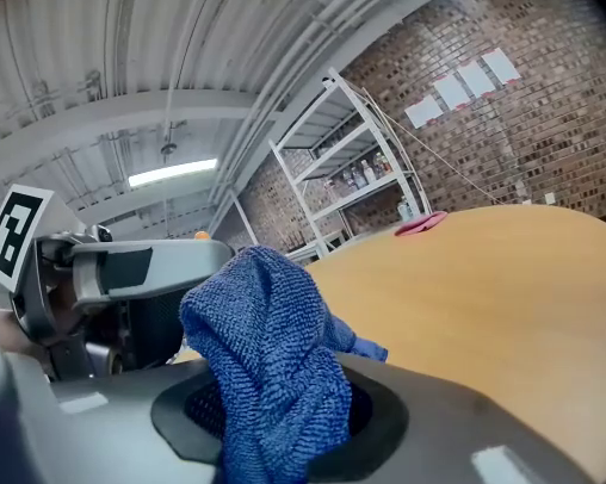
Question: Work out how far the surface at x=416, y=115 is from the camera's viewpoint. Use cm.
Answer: 139.8 cm or so.

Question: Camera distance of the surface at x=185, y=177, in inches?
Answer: 115.6 in, roughly.

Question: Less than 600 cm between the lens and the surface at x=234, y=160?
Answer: Yes.

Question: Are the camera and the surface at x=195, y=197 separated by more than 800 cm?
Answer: No.

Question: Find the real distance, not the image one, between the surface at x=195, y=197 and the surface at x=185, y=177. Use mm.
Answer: It comes to 930 mm.

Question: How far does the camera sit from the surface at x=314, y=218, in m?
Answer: 1.866 m.

